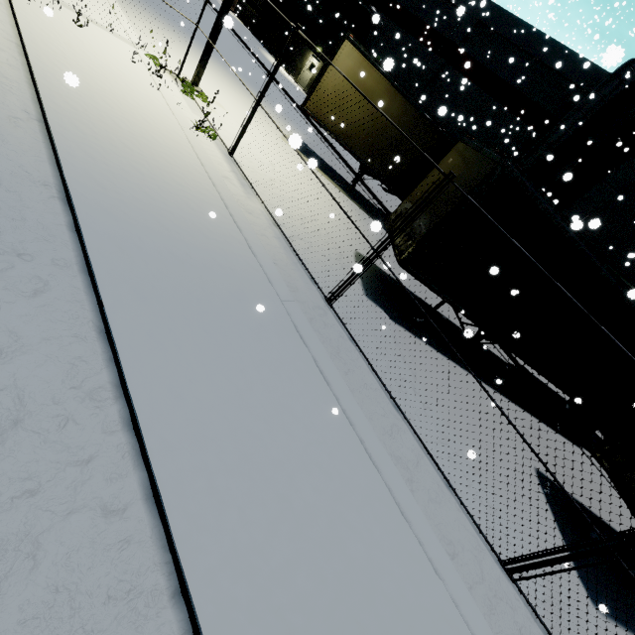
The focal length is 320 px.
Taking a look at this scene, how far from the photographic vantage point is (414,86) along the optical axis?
22156mm

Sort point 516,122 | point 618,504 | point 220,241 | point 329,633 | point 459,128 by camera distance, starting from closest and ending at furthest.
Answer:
point 329,633
point 220,241
point 618,504
point 516,122
point 459,128

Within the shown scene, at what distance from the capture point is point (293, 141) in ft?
13.3

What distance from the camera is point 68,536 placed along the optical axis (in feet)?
6.98

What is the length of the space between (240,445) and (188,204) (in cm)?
402

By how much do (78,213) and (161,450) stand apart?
2942 mm

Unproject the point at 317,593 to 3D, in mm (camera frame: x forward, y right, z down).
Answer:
(2713, -4, 2361)

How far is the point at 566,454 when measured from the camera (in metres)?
10.1

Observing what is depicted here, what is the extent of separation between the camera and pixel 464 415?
24.1ft

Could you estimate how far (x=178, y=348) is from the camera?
339cm

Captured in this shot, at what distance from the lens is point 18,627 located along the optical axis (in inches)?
70.1

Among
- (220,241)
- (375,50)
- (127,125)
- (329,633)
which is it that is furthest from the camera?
(375,50)

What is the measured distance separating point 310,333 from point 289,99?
21.2m

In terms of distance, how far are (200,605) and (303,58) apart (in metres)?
36.9

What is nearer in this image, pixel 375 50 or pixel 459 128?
pixel 459 128

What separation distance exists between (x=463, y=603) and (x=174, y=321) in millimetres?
4540

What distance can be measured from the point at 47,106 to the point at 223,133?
4986mm

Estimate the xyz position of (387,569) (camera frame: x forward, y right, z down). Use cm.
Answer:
(328, 72, 259)

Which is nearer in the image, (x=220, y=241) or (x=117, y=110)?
(x=220, y=241)

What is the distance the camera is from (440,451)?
18.1ft

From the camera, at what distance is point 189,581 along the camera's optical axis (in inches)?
88.4

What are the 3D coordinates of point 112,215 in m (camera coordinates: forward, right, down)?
(4.02, -2.60, -1.29)

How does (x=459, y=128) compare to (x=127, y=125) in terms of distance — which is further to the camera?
(x=459, y=128)
